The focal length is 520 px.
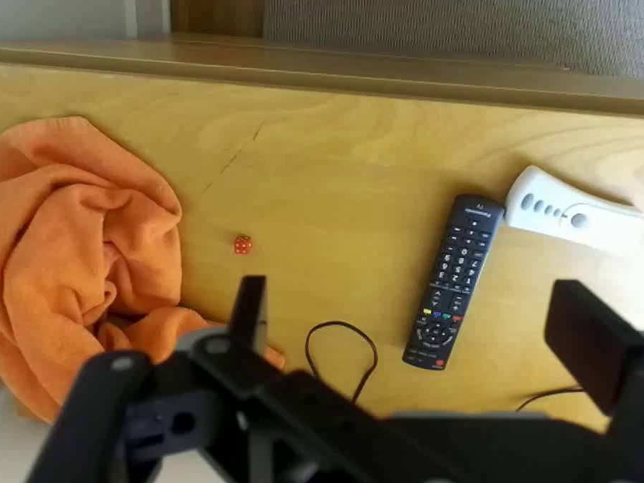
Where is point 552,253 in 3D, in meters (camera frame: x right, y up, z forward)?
(0.242, -0.012, 0.557)

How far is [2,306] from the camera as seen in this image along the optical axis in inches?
21.30

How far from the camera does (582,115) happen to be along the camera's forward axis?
1.632 ft

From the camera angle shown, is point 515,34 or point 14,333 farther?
point 515,34

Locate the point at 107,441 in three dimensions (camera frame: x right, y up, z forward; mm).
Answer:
(-35, -33, 85)

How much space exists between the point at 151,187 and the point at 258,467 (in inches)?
19.69

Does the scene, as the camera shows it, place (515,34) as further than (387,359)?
Yes

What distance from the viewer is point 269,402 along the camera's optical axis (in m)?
0.09

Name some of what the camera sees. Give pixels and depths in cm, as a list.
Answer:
- die (243,244): 58.7 cm

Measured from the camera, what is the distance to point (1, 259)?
52.6 cm

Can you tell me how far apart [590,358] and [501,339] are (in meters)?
0.50

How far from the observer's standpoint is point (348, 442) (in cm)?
8.0

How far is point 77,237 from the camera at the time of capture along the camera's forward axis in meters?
0.52

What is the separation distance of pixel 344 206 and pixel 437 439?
0.47 meters

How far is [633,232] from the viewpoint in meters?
0.52

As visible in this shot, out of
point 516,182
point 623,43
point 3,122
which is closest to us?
point 516,182

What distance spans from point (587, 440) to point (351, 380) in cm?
58.3

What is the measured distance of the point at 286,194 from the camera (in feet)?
1.84
